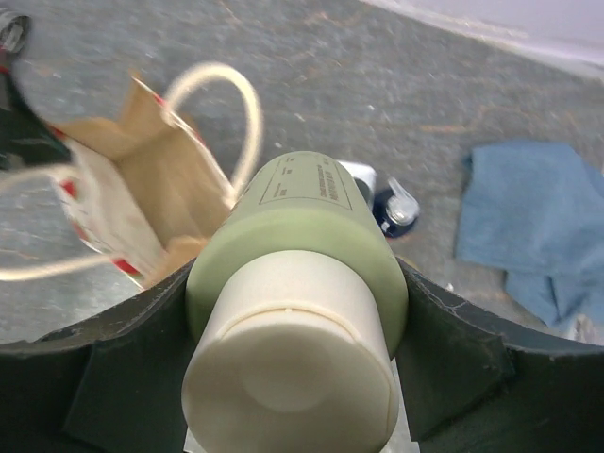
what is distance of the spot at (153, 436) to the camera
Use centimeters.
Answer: 9.0 centimeters
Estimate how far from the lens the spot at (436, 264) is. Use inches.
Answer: 21.0 inches
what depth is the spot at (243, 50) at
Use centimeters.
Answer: 54.8 centimeters
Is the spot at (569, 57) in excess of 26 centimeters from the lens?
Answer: yes
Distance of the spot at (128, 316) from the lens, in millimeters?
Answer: 87 millimeters
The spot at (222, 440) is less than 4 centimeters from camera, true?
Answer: no
